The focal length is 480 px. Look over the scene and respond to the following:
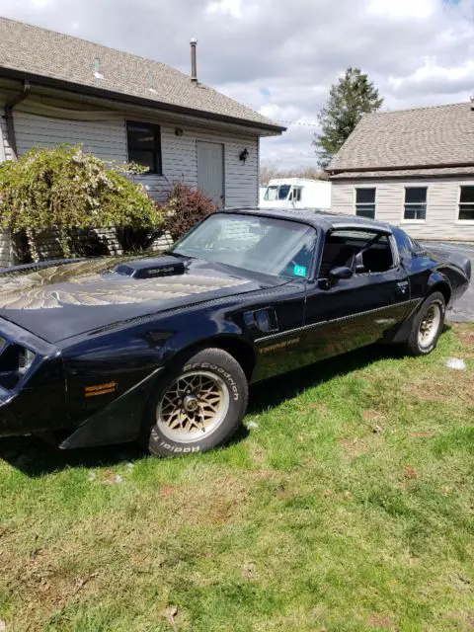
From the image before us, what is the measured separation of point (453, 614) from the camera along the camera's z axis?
201 cm

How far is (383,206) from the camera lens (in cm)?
2166

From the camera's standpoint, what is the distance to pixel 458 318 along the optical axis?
6797mm

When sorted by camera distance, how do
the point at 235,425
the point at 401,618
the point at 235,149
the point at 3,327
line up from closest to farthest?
1. the point at 401,618
2. the point at 3,327
3. the point at 235,425
4. the point at 235,149

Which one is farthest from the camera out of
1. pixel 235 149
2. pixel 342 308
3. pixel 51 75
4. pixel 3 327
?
pixel 235 149

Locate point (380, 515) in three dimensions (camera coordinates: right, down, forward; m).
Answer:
(0.78, 1.08, 2.59)

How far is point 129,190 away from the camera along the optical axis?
9188mm

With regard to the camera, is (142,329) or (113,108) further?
(113,108)

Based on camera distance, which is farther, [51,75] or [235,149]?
[235,149]

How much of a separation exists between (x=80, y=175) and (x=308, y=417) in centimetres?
646

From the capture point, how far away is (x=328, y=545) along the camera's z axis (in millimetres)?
2348

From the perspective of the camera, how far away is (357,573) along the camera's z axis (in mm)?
2186

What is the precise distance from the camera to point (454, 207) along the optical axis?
65.9 ft

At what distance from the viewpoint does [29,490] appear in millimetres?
2590

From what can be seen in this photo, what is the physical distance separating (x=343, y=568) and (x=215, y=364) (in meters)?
1.31

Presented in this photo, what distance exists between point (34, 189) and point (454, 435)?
7.29 m

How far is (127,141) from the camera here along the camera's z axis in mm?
11273

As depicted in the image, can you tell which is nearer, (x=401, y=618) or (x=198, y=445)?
(x=401, y=618)

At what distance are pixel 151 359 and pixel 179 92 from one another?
12.7 metres

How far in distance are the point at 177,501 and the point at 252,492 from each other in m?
0.43

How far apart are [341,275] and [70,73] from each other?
939cm

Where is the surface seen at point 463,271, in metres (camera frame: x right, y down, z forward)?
(2.66, -0.53, 5.64)

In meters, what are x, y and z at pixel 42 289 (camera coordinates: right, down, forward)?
(-1.29, -0.17, 3.18)
